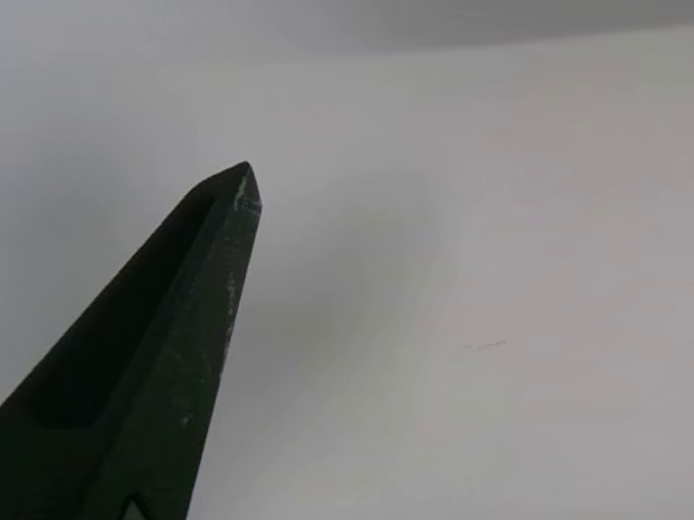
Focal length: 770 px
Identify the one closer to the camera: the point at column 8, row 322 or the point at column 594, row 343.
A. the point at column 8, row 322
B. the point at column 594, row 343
B. the point at column 594, row 343
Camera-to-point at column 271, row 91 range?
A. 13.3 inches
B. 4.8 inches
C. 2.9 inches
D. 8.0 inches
A. 13.3 inches
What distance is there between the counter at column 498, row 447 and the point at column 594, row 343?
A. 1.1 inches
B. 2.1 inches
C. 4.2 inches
B. 2.1 inches
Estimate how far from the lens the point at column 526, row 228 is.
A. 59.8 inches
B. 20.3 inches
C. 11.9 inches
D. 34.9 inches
C. 11.9 inches
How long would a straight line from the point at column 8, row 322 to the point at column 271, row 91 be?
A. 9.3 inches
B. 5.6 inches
B. 5.6 inches
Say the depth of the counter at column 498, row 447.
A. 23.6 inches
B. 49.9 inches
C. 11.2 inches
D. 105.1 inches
C. 11.2 inches
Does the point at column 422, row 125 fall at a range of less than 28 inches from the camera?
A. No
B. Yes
B. Yes
